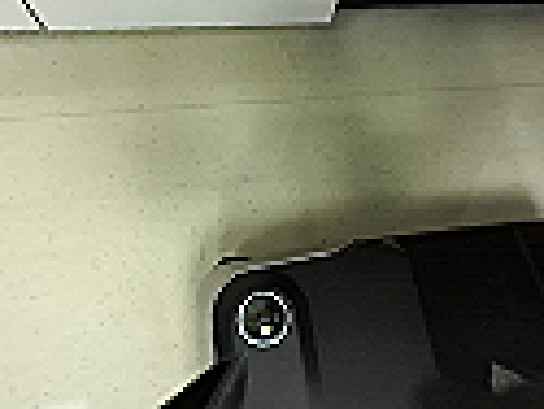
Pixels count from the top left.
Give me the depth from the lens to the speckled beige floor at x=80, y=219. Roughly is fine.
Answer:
The depth of the speckled beige floor at x=80, y=219 is 70 centimeters.
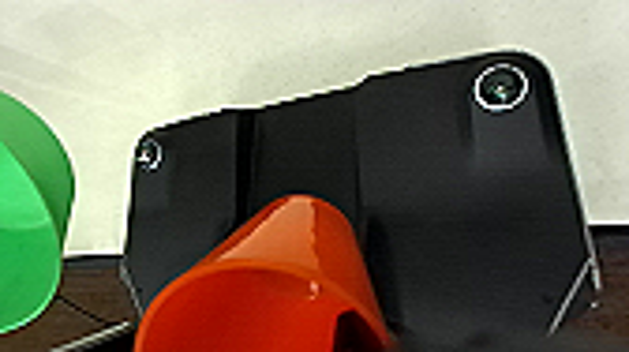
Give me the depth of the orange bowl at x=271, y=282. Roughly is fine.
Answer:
The depth of the orange bowl at x=271, y=282 is 16 centimeters.
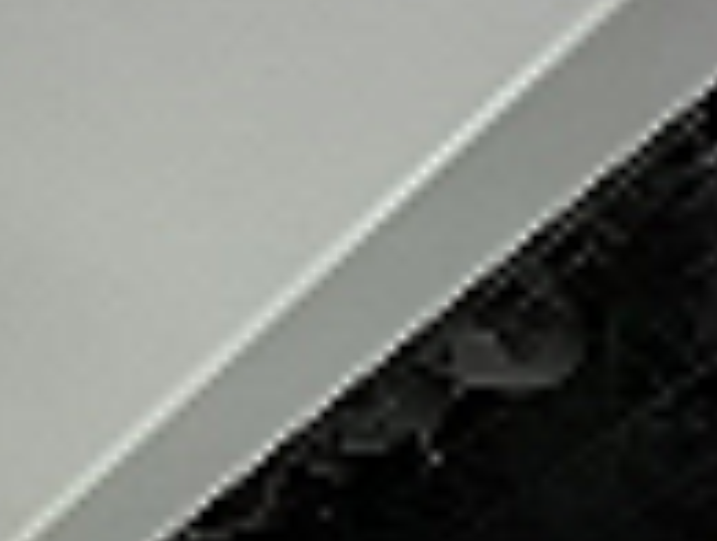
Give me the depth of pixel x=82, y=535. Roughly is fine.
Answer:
The depth of pixel x=82, y=535 is 27 centimeters.
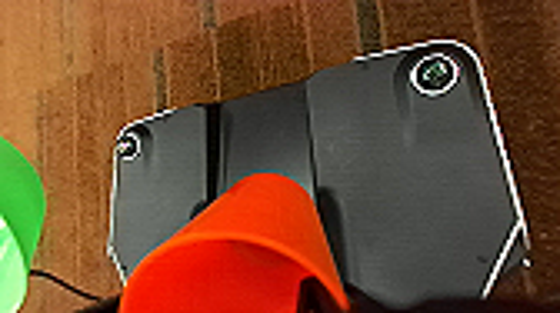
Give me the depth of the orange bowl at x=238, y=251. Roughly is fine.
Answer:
The depth of the orange bowl at x=238, y=251 is 14 centimeters.
